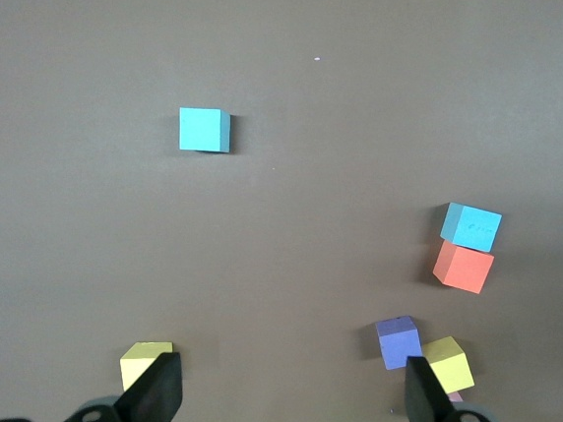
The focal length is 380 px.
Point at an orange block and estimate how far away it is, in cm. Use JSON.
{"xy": [463, 269], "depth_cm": 57.7}
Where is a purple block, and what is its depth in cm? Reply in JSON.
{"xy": [399, 337], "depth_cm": 59.5}
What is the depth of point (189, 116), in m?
0.54
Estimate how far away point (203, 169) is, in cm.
61.3
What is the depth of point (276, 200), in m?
0.62
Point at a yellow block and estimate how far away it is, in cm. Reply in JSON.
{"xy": [445, 355], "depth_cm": 60.6}
